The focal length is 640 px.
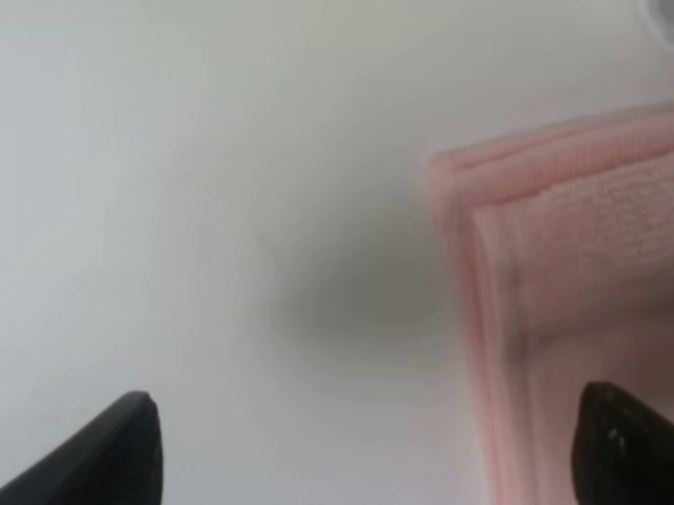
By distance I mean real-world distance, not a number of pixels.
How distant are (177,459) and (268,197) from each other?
0.247 ft

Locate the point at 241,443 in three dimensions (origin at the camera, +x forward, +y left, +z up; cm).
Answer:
(16.6, 2.5, -5.0)

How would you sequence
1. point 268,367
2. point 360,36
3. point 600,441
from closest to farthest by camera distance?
point 600,441 → point 360,36 → point 268,367

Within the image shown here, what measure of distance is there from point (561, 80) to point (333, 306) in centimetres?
7.1

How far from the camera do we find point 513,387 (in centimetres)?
15.6

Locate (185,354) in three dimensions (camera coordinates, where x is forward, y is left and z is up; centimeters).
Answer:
(15.8, 3.7, -2.6)

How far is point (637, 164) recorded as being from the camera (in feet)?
0.449

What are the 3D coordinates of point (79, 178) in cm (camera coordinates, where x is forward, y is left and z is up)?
(14.4, 5.7, 1.6)

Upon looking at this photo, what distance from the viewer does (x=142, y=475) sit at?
0.326 ft

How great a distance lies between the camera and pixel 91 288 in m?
0.153

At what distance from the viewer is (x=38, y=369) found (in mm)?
161

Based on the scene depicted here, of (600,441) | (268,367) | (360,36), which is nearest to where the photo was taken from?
(600,441)

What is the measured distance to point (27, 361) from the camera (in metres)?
0.160

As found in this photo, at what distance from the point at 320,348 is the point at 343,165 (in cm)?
4.6

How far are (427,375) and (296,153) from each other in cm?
6.3

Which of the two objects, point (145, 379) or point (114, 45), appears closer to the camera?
point (114, 45)

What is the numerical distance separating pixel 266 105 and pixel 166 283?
0.049 m

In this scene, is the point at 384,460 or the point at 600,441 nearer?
the point at 600,441

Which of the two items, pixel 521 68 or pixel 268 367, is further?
pixel 268 367

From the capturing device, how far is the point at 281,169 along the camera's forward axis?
14.2 centimetres

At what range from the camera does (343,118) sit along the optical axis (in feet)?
0.454

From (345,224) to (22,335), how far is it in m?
0.084

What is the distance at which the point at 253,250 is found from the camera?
149 millimetres
